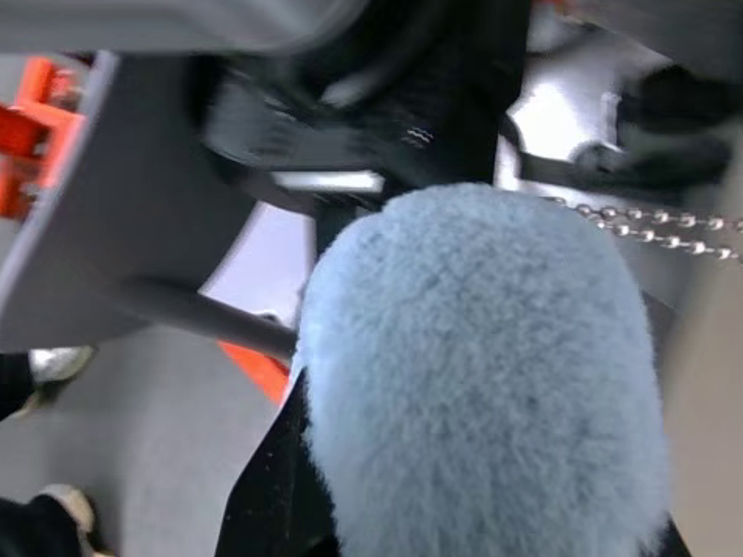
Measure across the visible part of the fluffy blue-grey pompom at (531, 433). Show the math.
True size: about 3.6 cm
Endpoints: (305, 433), (664, 433)
Size in the image = 664 - 305 = 359 px
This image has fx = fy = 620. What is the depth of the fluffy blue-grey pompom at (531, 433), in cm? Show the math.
Distance from the camera = focal length * true size / size in the image = 620 * 3.6 / 359 = 6.2 cm
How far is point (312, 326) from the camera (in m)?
0.07
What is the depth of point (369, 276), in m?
0.07
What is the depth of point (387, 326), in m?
0.06
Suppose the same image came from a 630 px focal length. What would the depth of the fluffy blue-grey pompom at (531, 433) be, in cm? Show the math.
Distance from the camera = focal length * true size / size in the image = 630 * 3.6 / 359 = 6.3 cm
